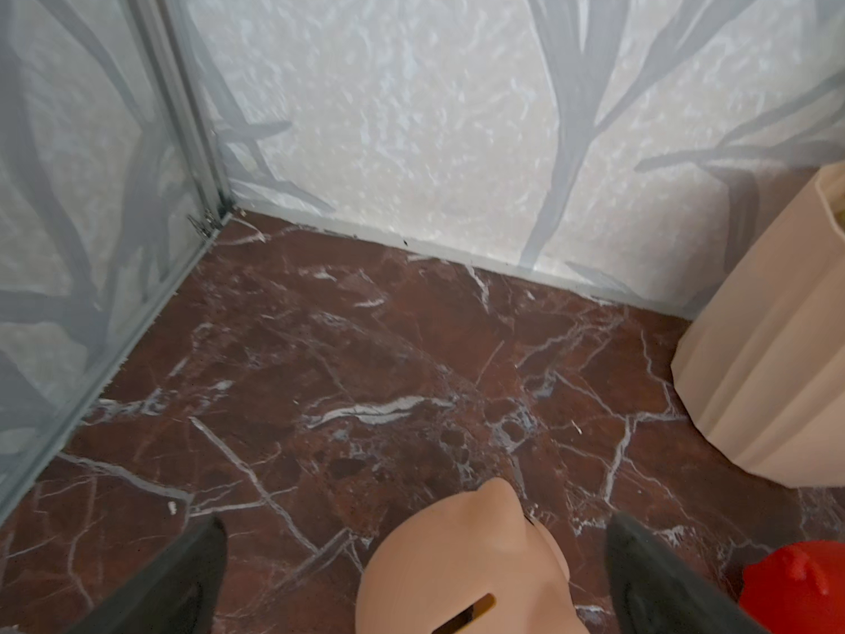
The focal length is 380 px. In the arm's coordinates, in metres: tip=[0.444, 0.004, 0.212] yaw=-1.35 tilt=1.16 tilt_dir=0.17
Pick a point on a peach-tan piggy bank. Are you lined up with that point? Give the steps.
Peach-tan piggy bank: pixel (465, 581)
Going straight down, the gripper lands at: (379, 591)
Offset right in the image ≈ 0.038 m
Offset up in the image ≈ 0.004 m
Image right, in the arm's axes = (cos(yaw), sin(yaw)) = (cos(-1.35), sin(-1.35)) = (0.219, -0.976)
Image up, in the arm's axes = (-sin(yaw), cos(yaw)) = (0.976, 0.219)
Move = offset right · image right + offset up · image up = 0.038 · (0.219, -0.976) + 0.004 · (0.976, 0.219) = (0.012, -0.036) m
New position = tip + move = (0.444, 0.004) + (0.012, -0.036) = (0.456, -0.032) m
Distance to move = √(0.012² + (-0.036)²) = 0.038 m
Lined up (within 0.02 m)? 0.038 ≥ 0.02, so no
